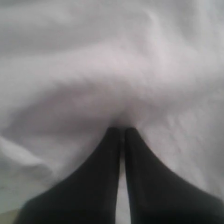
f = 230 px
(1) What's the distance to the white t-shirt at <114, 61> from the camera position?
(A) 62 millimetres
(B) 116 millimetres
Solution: (B) 116 millimetres
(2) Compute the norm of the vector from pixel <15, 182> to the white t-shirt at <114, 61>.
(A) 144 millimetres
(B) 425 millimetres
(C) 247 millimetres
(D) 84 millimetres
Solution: (D) 84 millimetres
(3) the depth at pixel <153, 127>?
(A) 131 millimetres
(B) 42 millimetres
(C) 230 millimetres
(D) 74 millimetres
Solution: (A) 131 millimetres
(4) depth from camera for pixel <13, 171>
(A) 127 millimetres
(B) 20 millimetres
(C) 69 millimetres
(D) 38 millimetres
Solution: (A) 127 millimetres
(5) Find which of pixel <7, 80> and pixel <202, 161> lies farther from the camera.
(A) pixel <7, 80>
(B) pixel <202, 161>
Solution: (B) pixel <202, 161>
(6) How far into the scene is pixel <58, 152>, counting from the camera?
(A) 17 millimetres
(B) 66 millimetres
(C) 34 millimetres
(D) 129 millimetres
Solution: (D) 129 millimetres
